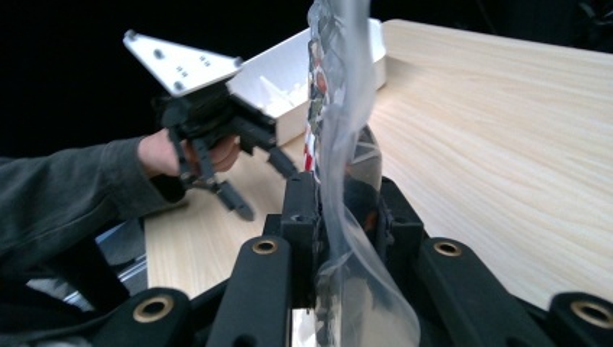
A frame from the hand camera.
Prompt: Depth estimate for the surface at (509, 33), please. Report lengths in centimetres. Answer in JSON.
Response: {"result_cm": 129.2}

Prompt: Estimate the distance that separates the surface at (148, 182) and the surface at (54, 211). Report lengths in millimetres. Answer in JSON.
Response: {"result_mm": 114}

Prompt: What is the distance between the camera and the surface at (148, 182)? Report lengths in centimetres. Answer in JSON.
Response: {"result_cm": 39.0}

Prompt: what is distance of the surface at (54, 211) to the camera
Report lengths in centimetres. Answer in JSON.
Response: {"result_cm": 37.7}

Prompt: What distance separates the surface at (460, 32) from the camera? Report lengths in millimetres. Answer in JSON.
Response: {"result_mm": 525}

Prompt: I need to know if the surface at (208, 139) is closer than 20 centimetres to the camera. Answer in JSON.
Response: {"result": false}

